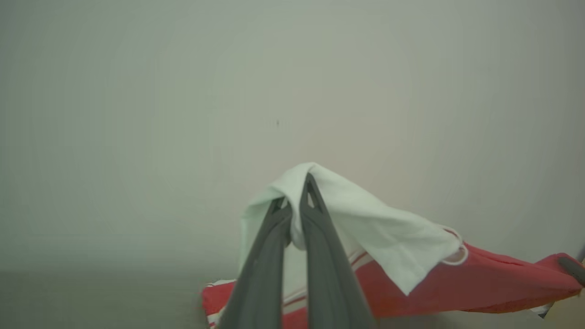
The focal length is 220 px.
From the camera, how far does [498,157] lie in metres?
0.59

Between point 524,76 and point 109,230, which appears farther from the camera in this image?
point 524,76

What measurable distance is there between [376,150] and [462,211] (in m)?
0.35

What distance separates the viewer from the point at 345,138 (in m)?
0.47

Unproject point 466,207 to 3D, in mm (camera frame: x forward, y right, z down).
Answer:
(614, 488, 91)

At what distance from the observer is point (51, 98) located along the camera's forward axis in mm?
337

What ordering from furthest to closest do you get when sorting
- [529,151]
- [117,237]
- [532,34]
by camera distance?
1. [529,151]
2. [532,34]
3. [117,237]

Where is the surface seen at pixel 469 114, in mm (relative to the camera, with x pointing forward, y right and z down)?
(528, 428, -147)

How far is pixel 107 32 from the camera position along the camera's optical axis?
33.3 centimetres

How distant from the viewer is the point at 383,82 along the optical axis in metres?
0.46

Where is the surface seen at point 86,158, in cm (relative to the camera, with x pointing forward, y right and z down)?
(37.1, -35.7, -2.8)

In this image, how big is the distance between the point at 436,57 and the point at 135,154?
633 mm

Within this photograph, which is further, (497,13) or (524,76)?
(524,76)

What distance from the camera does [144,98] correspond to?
370mm

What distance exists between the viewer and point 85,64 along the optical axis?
33.7cm

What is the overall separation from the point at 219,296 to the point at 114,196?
0.27 metres

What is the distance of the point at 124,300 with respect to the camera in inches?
10.43

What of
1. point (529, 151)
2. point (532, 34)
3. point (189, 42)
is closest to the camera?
point (189, 42)

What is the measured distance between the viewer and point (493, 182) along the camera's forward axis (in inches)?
24.06

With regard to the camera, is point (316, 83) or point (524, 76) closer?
point (316, 83)

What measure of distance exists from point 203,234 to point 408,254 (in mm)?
418

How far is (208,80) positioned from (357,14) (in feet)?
0.99

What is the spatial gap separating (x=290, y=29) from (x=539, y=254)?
1142 mm
